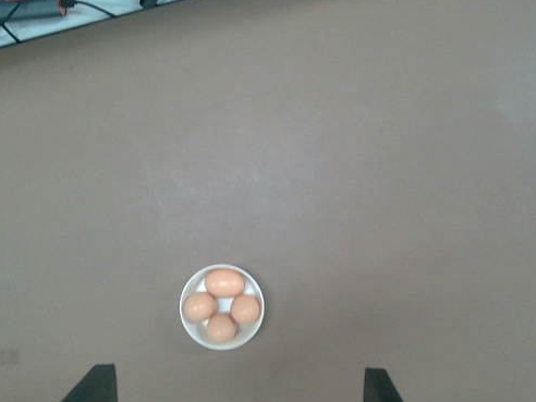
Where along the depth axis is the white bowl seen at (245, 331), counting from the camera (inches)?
about 23.7 inches
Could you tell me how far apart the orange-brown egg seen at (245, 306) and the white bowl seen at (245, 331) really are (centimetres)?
about 3.9 centimetres
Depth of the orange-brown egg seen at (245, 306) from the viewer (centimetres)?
about 59.2 centimetres
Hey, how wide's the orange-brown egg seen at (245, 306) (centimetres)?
about 4.0 centimetres
